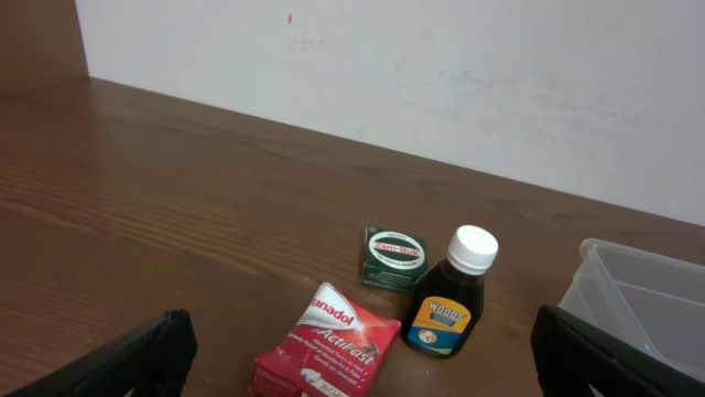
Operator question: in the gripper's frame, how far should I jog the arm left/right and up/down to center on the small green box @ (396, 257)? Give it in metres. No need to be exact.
In gripper coordinates, pointing the fingers straight at the small green box @ (396, 257) calls for a shift of 0.04 metres right and 0.13 metres down.
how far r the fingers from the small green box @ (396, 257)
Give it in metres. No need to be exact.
It measures 0.25 metres.
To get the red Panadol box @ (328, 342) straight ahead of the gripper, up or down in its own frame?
In the gripper's frame, pointing straight at the red Panadol box @ (328, 342) requires the gripper to move down.
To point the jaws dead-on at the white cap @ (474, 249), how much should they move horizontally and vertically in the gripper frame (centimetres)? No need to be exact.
In the tool frame, pointing the fingers straight at the white cap @ (474, 249) calls for a shift of 8 centimetres right and 6 centimetres down.
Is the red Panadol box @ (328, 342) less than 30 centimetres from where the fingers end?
yes
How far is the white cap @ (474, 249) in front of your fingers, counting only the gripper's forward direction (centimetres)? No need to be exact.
About 12 centimetres, forward only.
